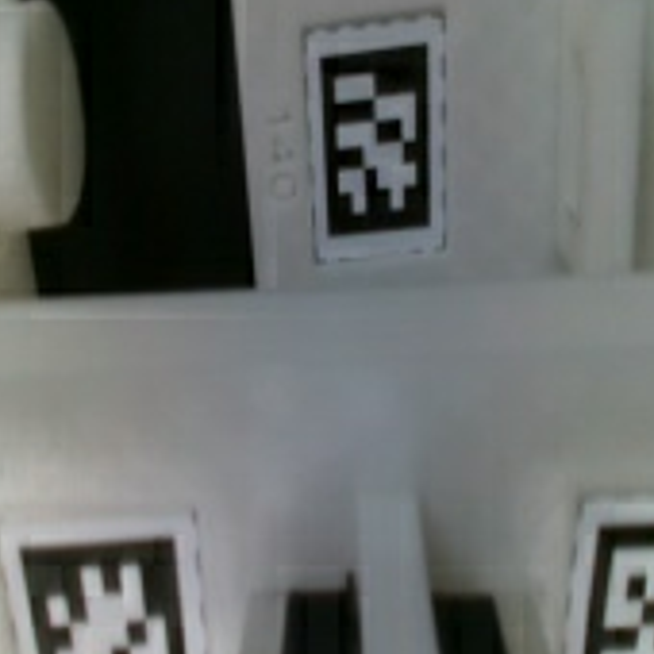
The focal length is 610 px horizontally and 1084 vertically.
additional distance point (448, 101) beyond point (251, 528): 3 centimeters
measured depth of point (502, 248): 12 centimeters
estimated depth of point (505, 209): 11 centimeters
estimated 3D distance, point (305, 471) to point (505, 209): 6 centimeters
camera depth of point (182, 275): 14 centimeters
depth at point (305, 471): 7 centimeters
